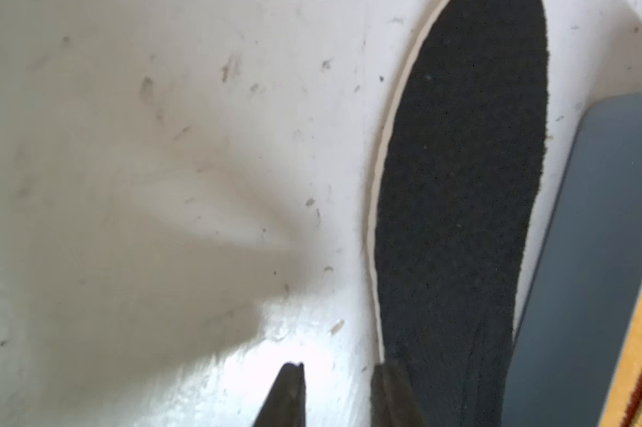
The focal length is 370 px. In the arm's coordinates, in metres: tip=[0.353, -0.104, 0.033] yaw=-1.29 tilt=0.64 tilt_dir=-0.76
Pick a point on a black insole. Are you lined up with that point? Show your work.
Black insole: pixel (464, 155)
Going straight down, the gripper lands at: (304, 338)
Offset right in the image ≈ 0.062 m
Offset up in the image ≈ 0.050 m
Image right, in the arm's axes = (cos(yaw), sin(yaw)) = (cos(-1.29), sin(-1.29)) = (0.277, -0.961)
Image up, in the arm's axes = (-sin(yaw), cos(yaw)) = (0.961, 0.277)
Move = offset right · image right + offset up · image up = 0.062 · (0.277, -0.961) + 0.050 · (0.961, 0.277) = (0.065, -0.046) m
New position = tip + move = (0.353, -0.104) + (0.065, -0.046) = (0.418, -0.150) m
Length of the move = √(0.065² + (-0.046)²) = 0.080 m
Lined up (within 0.02 m)? 0.080 ≥ 0.02, so no
